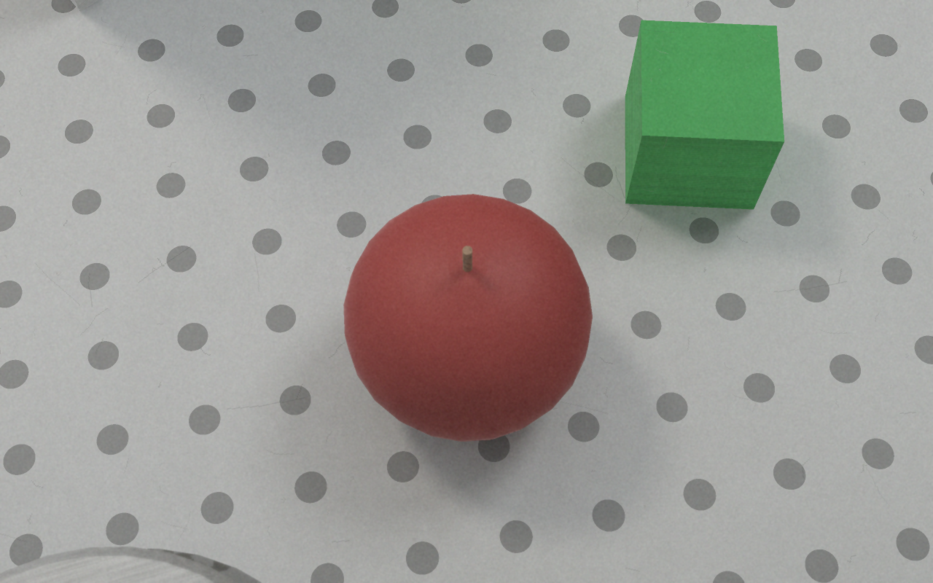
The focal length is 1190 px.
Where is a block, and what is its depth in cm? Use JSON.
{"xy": [703, 114], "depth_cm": 35.3}
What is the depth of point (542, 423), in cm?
35.7
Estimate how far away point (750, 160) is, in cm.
36.0
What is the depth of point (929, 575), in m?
0.338
